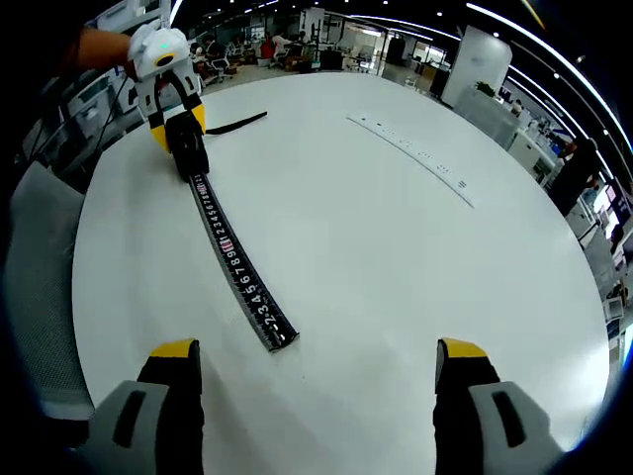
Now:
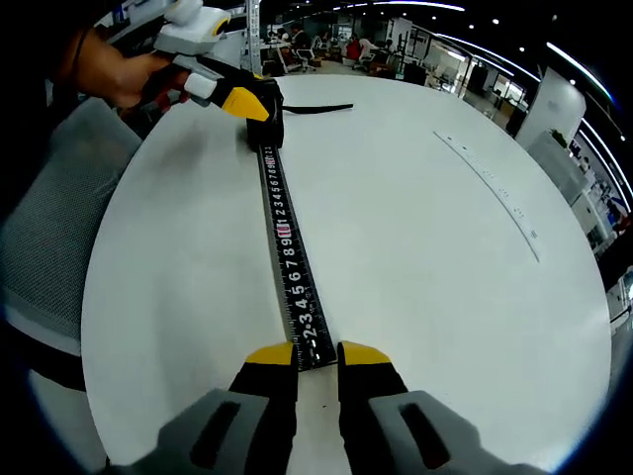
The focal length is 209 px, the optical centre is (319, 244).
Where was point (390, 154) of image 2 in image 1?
[306, 151]
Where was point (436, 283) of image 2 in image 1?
[368, 251]
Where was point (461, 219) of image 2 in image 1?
[382, 191]
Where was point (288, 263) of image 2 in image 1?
[237, 271]
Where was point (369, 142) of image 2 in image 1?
[286, 144]
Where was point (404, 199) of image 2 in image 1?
[324, 188]
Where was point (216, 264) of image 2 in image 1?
[181, 288]
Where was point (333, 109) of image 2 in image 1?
[249, 121]
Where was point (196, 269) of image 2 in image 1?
[166, 297]
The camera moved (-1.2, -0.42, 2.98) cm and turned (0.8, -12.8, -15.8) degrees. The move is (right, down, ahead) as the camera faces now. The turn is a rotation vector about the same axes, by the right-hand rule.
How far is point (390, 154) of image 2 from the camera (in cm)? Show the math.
Same point in image 1: (306, 151)
Lens distortion: too large to triangulate
Depth ≈ 24.6 cm
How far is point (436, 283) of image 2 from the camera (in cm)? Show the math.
Same point in image 1: (368, 251)
Lens distortion: too large to triangulate
Depth ≈ 15.2 cm
